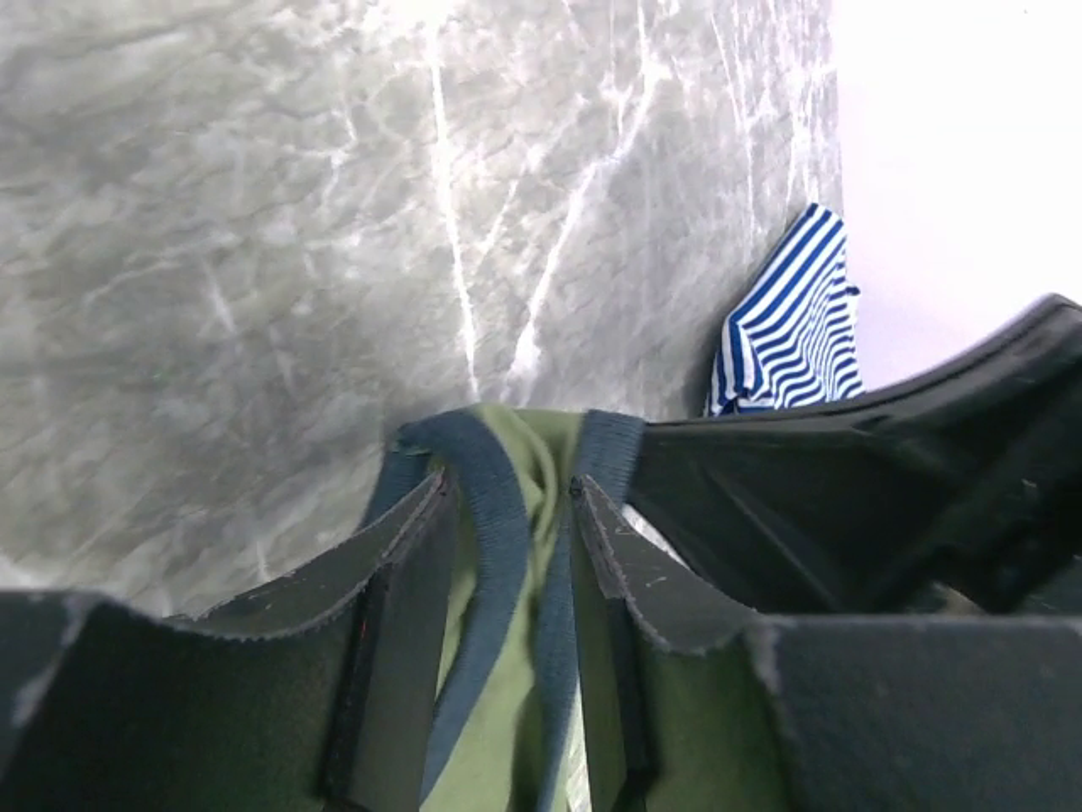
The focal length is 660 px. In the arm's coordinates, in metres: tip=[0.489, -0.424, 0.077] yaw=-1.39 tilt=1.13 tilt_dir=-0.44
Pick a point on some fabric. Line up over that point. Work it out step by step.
Fabric: pixel (509, 667)
Spot straight below the gripper: (364, 466)
Offset right in the image ≈ 0.041 m
Offset up in the image ≈ -0.066 m
Image right, in the arm's axes = (cos(yaw), sin(yaw)) = (cos(-1.39), sin(-1.39)) = (0.180, -0.984)
Image up, in the arm's axes = (-sin(yaw), cos(yaw)) = (0.984, 0.180)
Move = offset right × image right + offset up × image up = 0.041 × (0.180, -0.984) + (-0.066) × (0.984, 0.180) = (-0.058, -0.052) m
New position = tip + move = (0.489, -0.424) + (-0.058, -0.052) = (0.431, -0.476) m
Distance to move = √((-0.058)² + (-0.052)²) = 0.078 m
Lined up to begin with (within 0.02 m)? 0.078 ≥ 0.02, so no
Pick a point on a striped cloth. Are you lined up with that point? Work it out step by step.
Striped cloth: pixel (786, 351)
Spot straight below the gripper: (364, 466)
Offset right in the image ≈ 0.250 m
Offset up in the image ≈ 0.040 m
Image right, in the arm's axes = (cos(yaw), sin(yaw)) = (cos(-1.39), sin(-1.39)) = (0.180, -0.984)
Image up, in the arm's axes = (-sin(yaw), cos(yaw)) = (0.984, 0.180)
Move = offset right × image right + offset up × image up = 0.250 × (0.180, -0.984) + 0.040 × (0.984, 0.180) = (0.084, -0.239) m
New position = tip + move = (0.489, -0.424) + (0.084, -0.239) = (0.573, -0.663) m
Distance to move = √(0.084² + (-0.239)²) = 0.253 m
Lined up (within 0.02 m)? 0.253 ≥ 0.02, so no
